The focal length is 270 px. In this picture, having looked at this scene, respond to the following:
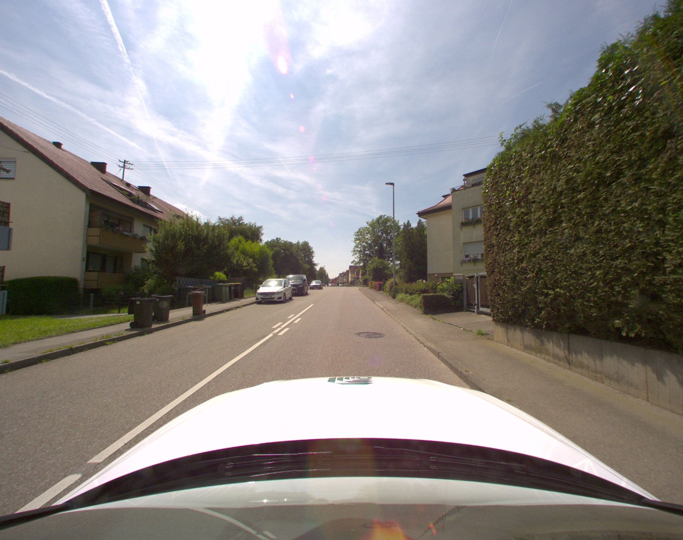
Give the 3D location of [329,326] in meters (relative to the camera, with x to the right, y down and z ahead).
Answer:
(-0.35, 1.73, 8.33)

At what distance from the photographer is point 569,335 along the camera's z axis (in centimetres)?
379

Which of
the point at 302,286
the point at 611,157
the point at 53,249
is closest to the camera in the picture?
the point at 611,157

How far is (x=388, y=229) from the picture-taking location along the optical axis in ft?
205

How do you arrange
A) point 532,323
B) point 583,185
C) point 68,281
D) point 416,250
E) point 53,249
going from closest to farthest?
point 583,185 → point 532,323 → point 68,281 → point 53,249 → point 416,250

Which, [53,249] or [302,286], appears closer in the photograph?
[53,249]

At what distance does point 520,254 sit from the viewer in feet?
14.8

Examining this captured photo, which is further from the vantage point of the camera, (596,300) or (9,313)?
(9,313)

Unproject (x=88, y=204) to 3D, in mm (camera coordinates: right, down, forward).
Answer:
(-15423, -3952, 16813)

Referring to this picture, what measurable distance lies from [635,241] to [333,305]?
13165mm

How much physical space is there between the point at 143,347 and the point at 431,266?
24.9 m

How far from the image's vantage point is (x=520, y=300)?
4660mm

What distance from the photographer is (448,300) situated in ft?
37.7

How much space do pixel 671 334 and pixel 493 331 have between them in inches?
130

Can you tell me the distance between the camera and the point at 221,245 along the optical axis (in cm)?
1921

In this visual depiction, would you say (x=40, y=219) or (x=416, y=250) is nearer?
(x=40, y=219)

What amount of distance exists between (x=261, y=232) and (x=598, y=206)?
47871 mm

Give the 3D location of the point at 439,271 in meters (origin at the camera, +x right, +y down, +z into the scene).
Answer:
(9.65, 0.14, 26.18)

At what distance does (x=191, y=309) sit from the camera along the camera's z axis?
40.7 ft

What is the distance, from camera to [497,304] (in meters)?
5.43

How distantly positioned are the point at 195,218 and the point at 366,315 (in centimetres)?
1444

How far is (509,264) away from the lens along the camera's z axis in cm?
483

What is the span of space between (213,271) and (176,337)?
545 inches
